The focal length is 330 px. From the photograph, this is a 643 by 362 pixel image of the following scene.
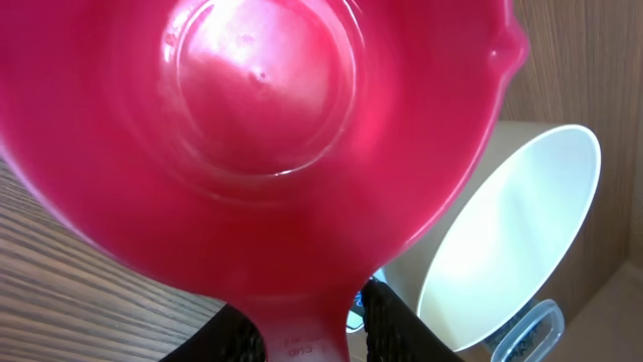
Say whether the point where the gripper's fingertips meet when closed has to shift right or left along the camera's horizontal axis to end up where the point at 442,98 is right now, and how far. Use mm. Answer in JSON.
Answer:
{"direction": "right", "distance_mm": 34}

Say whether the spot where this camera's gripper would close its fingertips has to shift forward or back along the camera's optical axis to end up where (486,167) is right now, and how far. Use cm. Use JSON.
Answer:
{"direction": "forward", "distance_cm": 6.4}

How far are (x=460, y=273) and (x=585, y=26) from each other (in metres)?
0.27

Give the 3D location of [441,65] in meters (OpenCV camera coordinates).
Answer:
(0.033, -0.032, 0.089)

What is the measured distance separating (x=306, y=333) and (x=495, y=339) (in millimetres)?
467

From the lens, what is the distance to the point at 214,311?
24.3 centimetres

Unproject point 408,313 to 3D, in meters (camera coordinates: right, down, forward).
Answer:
(0.019, 0.029, 0.073)

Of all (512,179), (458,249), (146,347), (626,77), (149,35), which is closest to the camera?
(149,35)

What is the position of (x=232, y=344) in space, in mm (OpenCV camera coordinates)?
(-18, 32, 64)

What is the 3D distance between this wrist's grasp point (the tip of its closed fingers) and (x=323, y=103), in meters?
0.06

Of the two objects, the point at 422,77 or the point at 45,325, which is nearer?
the point at 422,77

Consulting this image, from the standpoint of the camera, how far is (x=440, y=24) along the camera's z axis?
0.278 ft

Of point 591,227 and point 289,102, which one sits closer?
point 289,102

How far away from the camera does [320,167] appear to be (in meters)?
0.10

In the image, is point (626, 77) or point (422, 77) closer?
point (422, 77)

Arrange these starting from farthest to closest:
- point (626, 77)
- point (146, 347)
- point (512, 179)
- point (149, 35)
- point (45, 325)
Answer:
1. point (626, 77)
2. point (512, 179)
3. point (146, 347)
4. point (45, 325)
5. point (149, 35)

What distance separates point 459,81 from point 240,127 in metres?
0.07

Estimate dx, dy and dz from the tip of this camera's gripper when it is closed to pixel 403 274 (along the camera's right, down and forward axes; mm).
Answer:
(47, 18, 88)

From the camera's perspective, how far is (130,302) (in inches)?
8.18

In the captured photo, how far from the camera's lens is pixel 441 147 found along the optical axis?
3.41 inches

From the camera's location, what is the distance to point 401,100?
9.7 cm

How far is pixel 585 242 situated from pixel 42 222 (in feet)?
2.47

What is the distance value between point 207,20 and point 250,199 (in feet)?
0.18

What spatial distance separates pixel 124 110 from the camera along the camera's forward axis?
0.08 metres

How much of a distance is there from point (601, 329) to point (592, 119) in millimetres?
639

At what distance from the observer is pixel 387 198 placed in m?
0.09

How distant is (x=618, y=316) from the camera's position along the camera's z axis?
754mm
